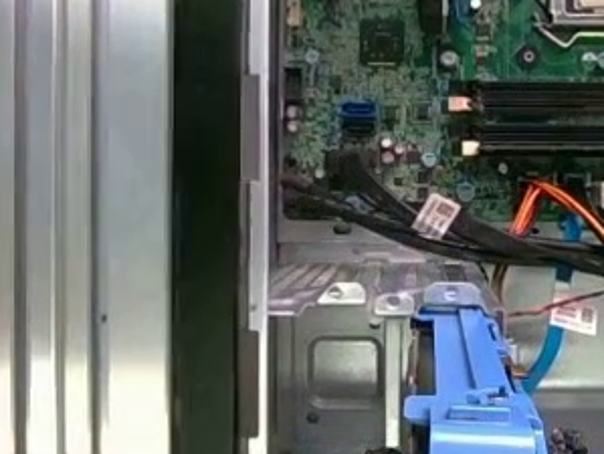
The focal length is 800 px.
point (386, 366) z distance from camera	0.400 m
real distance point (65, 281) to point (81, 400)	0.062 m
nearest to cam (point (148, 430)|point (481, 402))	Point (481, 402)
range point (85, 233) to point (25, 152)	0.052 m
